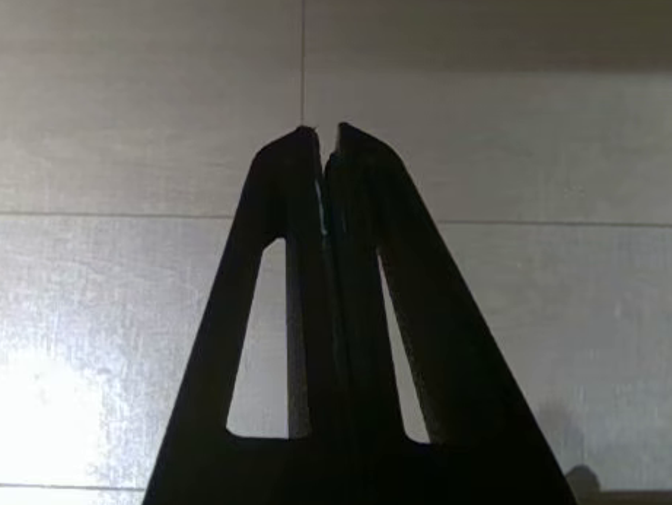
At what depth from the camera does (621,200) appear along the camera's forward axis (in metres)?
0.728

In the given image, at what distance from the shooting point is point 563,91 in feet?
2.438

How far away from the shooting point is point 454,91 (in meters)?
0.738

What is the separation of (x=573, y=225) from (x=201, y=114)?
0.290m

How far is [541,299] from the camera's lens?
2.329 ft

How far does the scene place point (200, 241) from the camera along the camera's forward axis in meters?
0.701

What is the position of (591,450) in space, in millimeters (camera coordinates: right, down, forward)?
(175, 136, 690)

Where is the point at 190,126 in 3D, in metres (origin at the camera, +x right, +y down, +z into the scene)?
(-0.112, -0.097, 0.720)

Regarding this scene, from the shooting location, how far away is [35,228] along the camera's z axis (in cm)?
69.6

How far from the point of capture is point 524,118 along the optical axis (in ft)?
2.418

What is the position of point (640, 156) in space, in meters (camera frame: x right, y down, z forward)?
(0.226, -0.073, 0.736)

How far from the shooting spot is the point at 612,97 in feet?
2.444

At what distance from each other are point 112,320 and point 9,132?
0.169m

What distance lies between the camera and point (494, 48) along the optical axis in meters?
0.747

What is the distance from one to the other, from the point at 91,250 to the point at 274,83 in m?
0.189

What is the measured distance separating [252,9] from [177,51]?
0.227 feet

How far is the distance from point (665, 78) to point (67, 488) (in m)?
0.537

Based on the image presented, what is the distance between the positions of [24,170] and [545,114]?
0.399 metres
